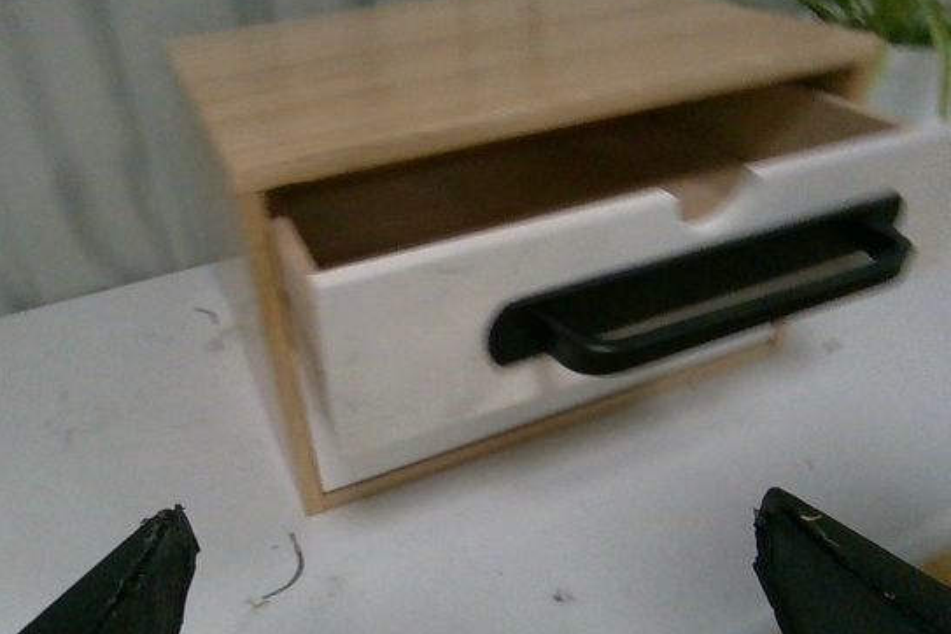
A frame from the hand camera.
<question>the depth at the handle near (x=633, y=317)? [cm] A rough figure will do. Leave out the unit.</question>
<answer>27</answer>
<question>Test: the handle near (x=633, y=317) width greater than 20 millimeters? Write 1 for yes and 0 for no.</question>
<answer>1</answer>
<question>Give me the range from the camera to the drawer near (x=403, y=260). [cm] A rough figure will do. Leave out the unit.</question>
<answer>23</answer>
